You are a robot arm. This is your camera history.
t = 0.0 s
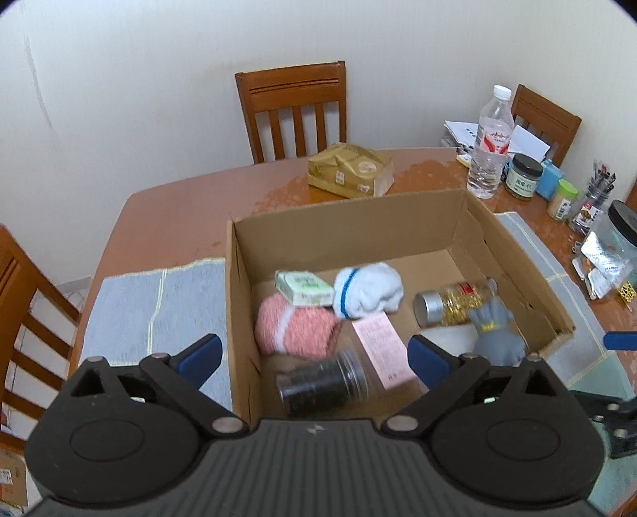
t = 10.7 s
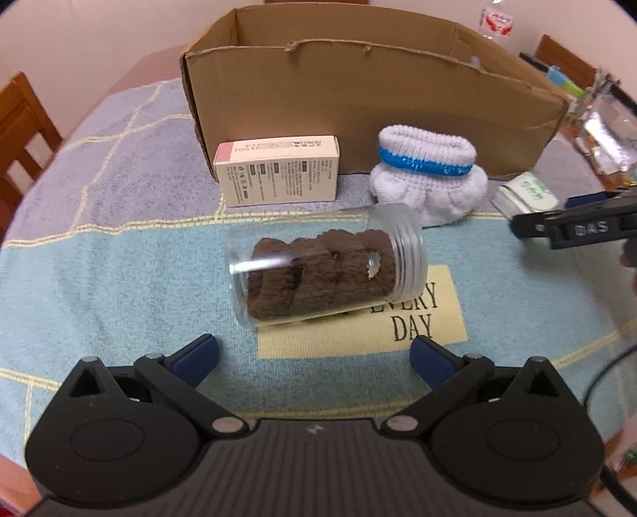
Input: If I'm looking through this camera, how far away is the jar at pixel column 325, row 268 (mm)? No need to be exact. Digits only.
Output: 130
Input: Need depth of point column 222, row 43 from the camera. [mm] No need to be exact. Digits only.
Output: 196
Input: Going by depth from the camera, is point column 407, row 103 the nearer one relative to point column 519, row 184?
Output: yes
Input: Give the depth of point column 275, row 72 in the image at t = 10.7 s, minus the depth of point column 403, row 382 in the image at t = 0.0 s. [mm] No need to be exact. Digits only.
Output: -110
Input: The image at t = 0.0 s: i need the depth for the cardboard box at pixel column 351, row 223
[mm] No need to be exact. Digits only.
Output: 324
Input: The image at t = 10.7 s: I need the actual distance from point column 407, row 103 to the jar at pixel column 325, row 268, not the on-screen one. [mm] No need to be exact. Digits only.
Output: 120
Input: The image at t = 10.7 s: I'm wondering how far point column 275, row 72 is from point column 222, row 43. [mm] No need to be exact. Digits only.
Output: 121
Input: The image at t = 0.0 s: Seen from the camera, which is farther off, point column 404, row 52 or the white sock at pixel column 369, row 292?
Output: point column 404, row 52
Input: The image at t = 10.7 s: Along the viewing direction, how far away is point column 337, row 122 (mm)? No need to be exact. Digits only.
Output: 172
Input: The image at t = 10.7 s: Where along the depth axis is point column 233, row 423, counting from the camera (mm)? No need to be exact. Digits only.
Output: 61
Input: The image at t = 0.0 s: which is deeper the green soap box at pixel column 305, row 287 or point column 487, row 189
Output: point column 487, row 189
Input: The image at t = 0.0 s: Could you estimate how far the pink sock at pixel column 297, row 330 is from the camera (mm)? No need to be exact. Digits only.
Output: 282
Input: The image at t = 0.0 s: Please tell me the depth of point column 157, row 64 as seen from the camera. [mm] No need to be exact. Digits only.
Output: 715
